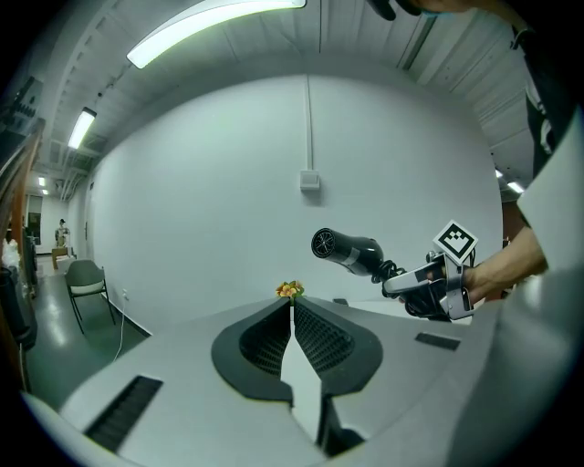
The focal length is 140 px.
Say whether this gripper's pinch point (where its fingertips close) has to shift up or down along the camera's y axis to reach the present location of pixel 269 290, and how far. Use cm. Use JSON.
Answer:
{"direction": "down", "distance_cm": 23.9}

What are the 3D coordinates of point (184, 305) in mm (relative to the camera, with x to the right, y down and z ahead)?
(-705, 481, 710)

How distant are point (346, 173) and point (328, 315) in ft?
2.240

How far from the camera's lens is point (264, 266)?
0.655m

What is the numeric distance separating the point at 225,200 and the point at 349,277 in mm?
737

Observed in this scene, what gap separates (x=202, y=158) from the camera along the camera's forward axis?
26.96 inches

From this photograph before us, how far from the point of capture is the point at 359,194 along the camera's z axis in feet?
2.010

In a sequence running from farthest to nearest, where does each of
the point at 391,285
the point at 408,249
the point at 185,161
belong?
the point at 185,161
the point at 408,249
the point at 391,285

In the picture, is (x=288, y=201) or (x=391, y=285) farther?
(x=288, y=201)

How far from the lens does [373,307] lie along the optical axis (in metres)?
0.549

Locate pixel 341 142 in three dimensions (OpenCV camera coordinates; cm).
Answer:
(25.7, -46.3, 61.7)

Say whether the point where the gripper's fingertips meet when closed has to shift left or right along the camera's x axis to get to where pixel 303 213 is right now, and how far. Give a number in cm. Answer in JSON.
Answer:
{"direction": "right", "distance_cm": 4.5}

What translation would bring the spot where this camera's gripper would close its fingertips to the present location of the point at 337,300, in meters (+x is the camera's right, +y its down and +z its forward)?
(0.210, 0.277, 0.498)

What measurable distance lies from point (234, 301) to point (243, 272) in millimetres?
185

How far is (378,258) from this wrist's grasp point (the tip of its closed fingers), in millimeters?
227

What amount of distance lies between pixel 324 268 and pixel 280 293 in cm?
24.2

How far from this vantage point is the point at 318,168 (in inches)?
24.73

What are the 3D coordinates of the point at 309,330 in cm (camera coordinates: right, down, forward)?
(1.2, 6.7, 8.2)

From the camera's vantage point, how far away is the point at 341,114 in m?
0.614

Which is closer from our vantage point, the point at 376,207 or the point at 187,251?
the point at 376,207

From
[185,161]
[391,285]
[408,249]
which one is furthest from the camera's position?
[185,161]

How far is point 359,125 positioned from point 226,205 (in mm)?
846

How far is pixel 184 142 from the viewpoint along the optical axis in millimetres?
700

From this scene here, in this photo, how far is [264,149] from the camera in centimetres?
65.0

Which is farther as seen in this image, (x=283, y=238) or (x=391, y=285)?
(x=283, y=238)

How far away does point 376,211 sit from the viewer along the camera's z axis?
60.6 centimetres

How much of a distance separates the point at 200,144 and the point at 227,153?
246 mm
